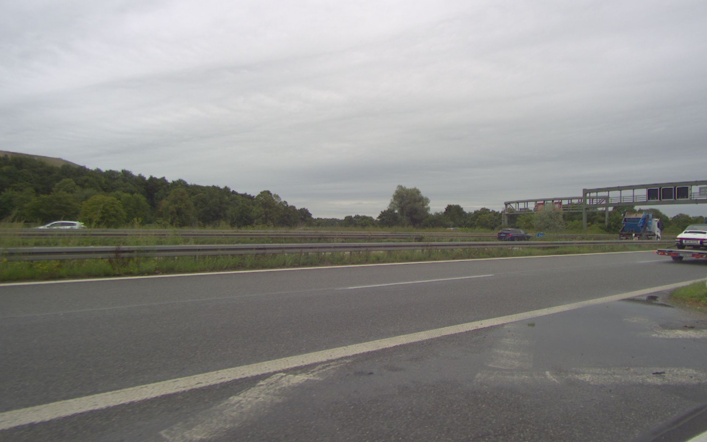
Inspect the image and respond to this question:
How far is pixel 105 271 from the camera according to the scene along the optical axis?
1057 cm

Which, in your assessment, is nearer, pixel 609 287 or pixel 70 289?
pixel 70 289

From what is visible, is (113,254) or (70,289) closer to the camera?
(70,289)

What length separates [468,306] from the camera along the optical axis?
7.40m

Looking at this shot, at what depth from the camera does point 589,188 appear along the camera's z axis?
232ft

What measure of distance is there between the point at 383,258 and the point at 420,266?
2.60 m

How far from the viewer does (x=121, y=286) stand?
8299mm

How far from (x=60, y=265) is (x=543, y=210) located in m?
60.4

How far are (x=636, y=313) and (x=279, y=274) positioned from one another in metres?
7.95

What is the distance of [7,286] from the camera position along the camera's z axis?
312 inches

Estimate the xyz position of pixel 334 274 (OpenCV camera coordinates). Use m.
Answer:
(-0.53, 1.42, 11.03)

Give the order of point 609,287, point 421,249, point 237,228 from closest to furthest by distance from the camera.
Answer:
1. point 609,287
2. point 421,249
3. point 237,228

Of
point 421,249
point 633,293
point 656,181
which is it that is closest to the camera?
point 633,293

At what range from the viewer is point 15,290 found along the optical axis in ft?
25.0

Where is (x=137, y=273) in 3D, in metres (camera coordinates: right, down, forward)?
(-5.60, 1.31, 10.34)

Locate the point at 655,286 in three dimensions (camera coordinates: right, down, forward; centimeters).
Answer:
(794, 164, 1065)

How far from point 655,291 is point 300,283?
28.0ft

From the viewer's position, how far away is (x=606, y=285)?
409 inches

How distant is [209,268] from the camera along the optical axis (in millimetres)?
11699

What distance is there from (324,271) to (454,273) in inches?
153

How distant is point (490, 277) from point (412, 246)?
20.5ft

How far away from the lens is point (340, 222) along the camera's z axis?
34721 millimetres

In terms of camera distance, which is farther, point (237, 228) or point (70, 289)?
point (237, 228)
